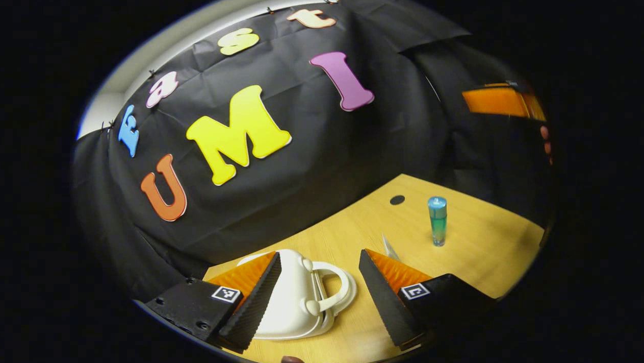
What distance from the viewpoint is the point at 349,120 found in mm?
553

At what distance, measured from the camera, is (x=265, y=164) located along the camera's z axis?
0.524 metres

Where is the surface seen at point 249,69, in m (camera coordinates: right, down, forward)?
(-0.293, -0.512, 0.450)

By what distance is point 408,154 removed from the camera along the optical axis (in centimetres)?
61.8

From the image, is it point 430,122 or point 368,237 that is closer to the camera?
point 368,237

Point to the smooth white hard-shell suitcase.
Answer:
(294, 299)

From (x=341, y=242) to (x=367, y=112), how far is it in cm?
52.7

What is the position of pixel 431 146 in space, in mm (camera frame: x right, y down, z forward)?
(468, -173, 566)

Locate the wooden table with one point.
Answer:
(475, 253)

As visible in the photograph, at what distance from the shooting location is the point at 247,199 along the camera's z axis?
21.17 inches

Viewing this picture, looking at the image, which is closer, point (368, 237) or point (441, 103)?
point (368, 237)

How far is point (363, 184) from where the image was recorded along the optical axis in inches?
23.81

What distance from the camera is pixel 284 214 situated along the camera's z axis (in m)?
0.574

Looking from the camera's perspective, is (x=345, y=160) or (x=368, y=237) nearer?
(x=368, y=237)

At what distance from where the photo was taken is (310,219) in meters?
0.595

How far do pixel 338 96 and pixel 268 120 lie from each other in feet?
0.893

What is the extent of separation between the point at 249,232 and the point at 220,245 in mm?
185

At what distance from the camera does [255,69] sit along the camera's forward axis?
0.455 metres

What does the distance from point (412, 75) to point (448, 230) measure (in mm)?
668
